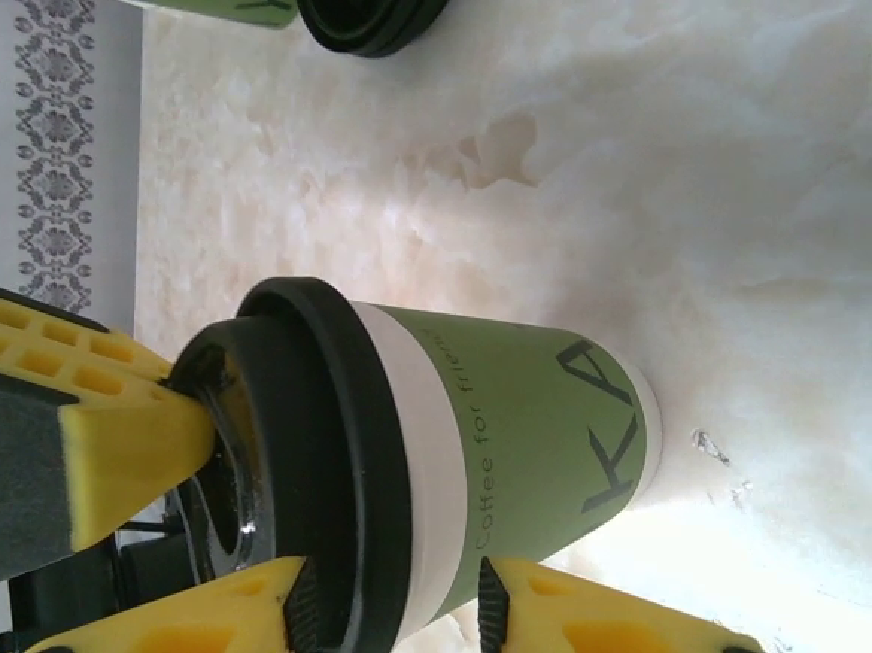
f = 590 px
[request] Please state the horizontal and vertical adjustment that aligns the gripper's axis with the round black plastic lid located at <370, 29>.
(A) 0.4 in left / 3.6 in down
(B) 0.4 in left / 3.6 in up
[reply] B
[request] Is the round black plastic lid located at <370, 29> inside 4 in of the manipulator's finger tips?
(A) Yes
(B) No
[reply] B
